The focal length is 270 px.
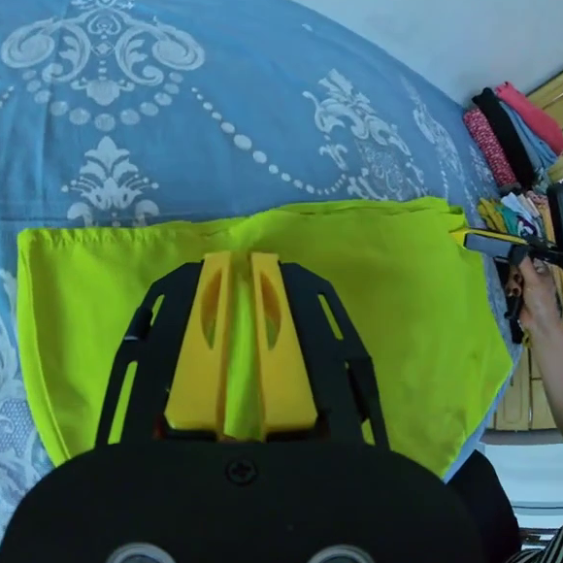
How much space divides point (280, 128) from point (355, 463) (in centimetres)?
33.5

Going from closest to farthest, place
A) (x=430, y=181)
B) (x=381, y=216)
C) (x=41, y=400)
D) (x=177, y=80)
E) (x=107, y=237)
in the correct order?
(x=41, y=400)
(x=107, y=237)
(x=177, y=80)
(x=381, y=216)
(x=430, y=181)

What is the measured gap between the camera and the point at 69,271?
0.155 meters

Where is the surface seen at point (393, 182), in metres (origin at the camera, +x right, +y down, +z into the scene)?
(0.189, -0.160, 0.416)

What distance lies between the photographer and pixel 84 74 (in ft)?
0.587

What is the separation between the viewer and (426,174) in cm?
50.7

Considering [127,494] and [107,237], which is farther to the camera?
[107,237]

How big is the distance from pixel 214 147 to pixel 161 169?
0.205ft

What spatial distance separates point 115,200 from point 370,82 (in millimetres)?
588

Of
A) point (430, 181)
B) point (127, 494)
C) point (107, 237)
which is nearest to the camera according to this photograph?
point (127, 494)

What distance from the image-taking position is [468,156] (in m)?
0.777

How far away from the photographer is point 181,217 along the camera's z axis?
21.3 centimetres

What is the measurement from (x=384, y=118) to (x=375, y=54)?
328 millimetres

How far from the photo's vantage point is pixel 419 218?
1.286ft

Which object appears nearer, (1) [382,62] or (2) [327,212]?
(2) [327,212]

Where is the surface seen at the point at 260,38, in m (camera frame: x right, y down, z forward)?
(-0.019, -0.388, 0.329)

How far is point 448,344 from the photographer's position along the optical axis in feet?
1.282

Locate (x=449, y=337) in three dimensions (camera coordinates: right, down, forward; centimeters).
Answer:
(27.4, 9.1, 39.5)

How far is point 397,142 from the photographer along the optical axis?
0.468 meters

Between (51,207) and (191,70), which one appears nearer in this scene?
(51,207)

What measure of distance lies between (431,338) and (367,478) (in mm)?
376

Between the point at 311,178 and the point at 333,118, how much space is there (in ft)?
0.474

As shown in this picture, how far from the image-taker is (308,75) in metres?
0.364
